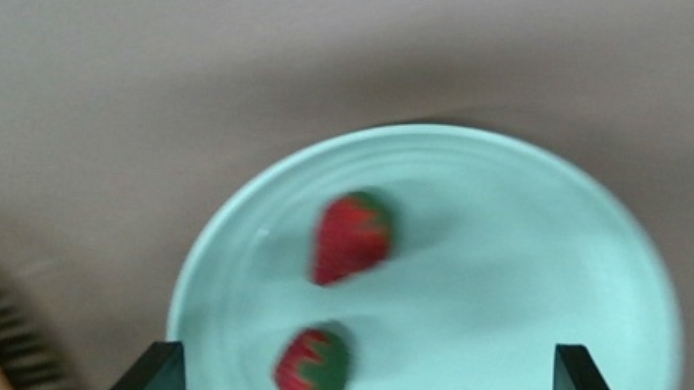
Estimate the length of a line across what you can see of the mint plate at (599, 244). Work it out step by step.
True size ≈ 19.4 cm
Edges: (169, 312), (678, 312)
Apparent size = 678 - 169 = 509 px
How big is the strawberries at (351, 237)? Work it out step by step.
True size ≈ 3.2 cm
Edges: (351, 194), (351, 274)
Apparent size = 274 - 194 = 80 px
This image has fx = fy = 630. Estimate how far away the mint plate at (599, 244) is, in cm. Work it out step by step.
Distance = focal length × true size / apparent size = 630 × 19.4 / 509 = 24.0 cm
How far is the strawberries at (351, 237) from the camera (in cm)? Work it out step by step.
Distance = focal length × true size / apparent size = 630 × 3.2 / 80 = 25.2 cm
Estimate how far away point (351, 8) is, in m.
0.234
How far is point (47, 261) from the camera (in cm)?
25.7
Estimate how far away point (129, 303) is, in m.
0.261
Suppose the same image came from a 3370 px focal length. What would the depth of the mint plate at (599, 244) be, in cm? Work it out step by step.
Distance = focal length × true size / apparent size = 3370 × 19.4 / 509 = 128.4 cm
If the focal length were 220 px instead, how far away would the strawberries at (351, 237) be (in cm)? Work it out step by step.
Distance = focal length × true size / apparent size = 220 × 3.2 / 80 = 8.8 cm
